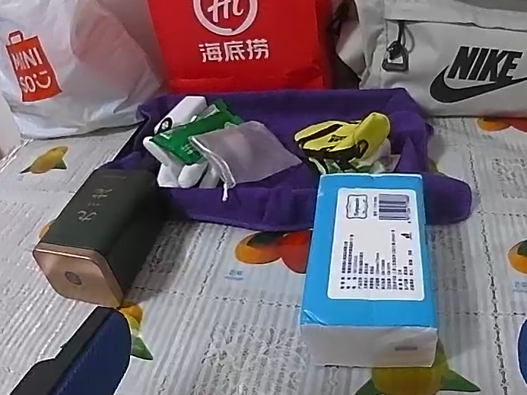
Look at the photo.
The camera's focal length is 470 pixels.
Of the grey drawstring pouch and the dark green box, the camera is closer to the dark green box.
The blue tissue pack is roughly 0.087 meters across.
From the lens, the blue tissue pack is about 0.335 meters away.
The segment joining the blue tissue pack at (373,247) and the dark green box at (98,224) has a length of 0.235 meters.
